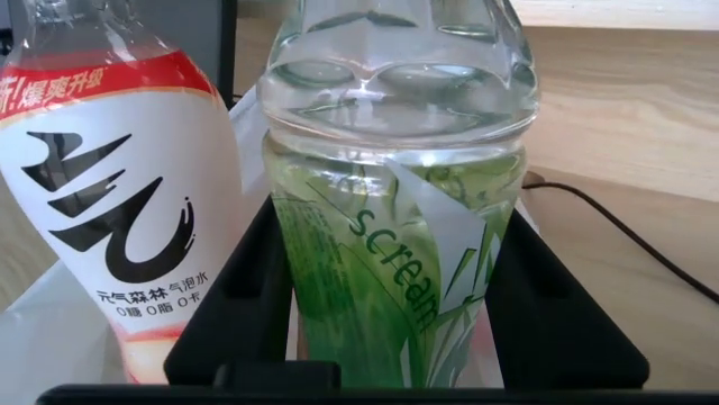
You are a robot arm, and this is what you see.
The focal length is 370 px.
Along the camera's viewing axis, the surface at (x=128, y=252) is 11 centimetres out.
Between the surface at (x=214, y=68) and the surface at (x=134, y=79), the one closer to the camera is the surface at (x=134, y=79).
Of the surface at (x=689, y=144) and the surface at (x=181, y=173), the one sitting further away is the surface at (x=689, y=144).
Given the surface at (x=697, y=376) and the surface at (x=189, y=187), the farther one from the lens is the surface at (x=697, y=376).
